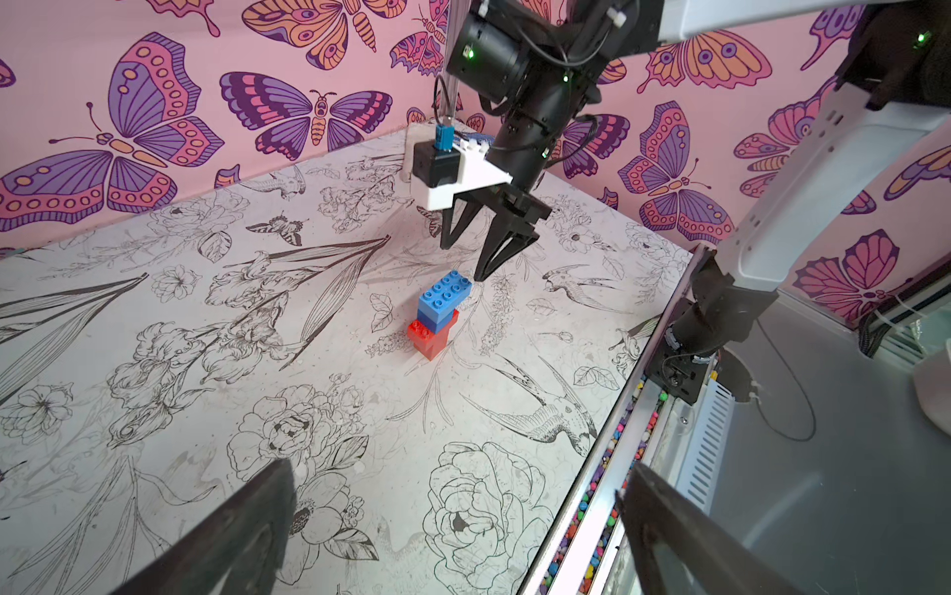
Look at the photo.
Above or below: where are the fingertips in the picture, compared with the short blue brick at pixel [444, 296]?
In the picture, the fingertips are below the short blue brick at pixel [444, 296].

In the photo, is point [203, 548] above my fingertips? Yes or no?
No.

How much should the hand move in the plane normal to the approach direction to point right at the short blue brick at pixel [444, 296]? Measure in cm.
Move the gripper 2.0 centimeters left and 9.2 centimeters down.

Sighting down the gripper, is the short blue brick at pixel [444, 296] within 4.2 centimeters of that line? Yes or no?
No

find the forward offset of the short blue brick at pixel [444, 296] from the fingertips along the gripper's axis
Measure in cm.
About 28.0 centimeters along the axis.

